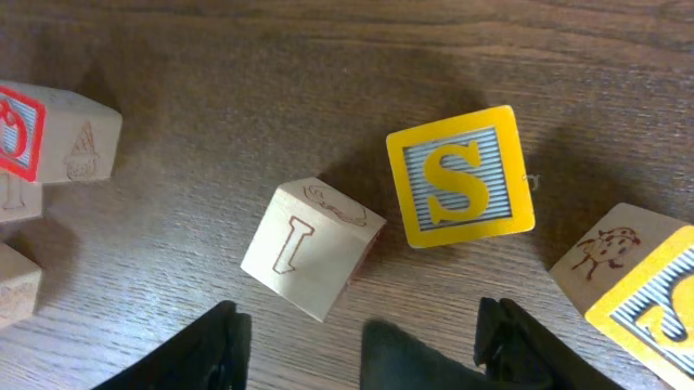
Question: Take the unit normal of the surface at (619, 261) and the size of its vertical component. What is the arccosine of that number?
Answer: approx. 89°

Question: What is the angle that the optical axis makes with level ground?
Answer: approx. 73°

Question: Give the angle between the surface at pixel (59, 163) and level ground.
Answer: approx. 90°

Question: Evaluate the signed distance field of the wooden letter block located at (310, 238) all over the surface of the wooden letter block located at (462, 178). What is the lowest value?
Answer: approx. 0.9 centimeters

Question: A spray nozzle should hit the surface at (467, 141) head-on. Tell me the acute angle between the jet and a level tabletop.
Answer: approx. 89°

